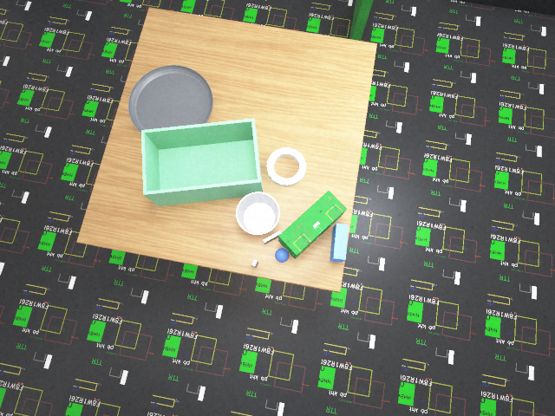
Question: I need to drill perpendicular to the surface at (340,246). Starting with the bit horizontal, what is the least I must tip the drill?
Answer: 90°

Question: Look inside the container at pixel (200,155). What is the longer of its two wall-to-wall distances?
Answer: 289 mm

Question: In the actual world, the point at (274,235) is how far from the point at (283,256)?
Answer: 63 mm

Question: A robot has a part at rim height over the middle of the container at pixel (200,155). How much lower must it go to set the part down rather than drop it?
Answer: 122 mm

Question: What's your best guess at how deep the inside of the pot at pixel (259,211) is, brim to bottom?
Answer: 62 mm

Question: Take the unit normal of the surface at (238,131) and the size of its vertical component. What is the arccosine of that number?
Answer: 90°

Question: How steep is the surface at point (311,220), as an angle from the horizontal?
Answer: 0°

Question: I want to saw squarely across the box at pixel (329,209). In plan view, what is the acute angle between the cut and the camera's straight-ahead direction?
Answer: 43°

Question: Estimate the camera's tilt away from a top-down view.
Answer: 13°

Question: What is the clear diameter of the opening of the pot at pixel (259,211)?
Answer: 112 mm

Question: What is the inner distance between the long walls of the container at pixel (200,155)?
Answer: 165 mm

